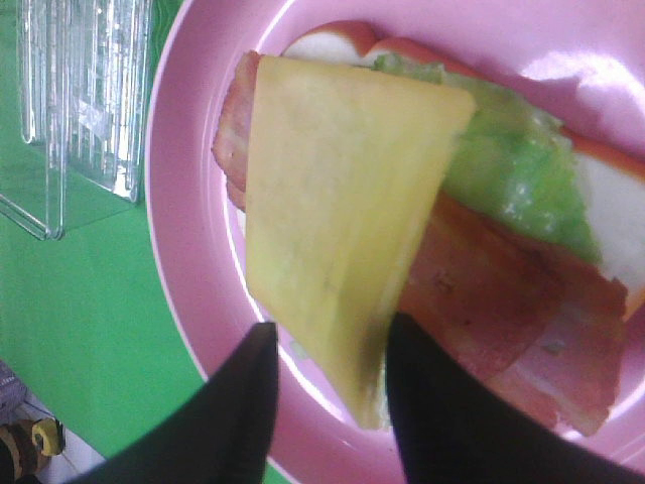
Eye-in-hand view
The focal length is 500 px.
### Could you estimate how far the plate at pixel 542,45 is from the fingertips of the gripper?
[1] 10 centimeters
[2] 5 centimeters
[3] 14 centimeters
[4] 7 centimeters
1

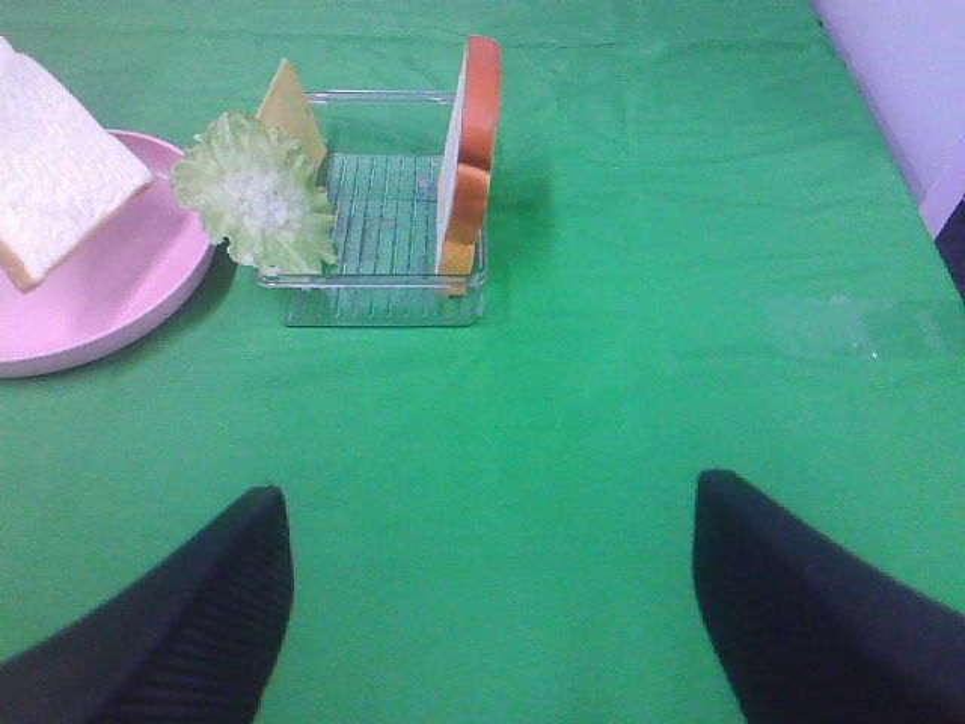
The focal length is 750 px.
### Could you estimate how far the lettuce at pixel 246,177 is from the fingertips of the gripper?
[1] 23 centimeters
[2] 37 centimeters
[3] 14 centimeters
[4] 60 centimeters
2

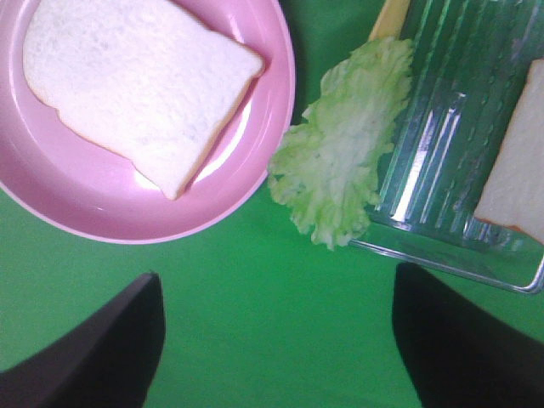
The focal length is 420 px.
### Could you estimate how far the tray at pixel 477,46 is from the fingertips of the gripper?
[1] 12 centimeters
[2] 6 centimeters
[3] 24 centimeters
3

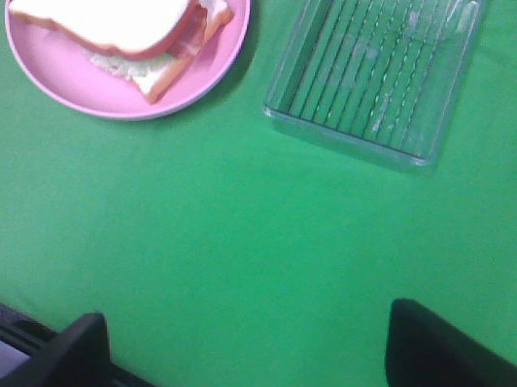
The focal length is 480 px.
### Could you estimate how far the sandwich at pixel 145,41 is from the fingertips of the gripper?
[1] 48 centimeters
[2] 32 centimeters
2

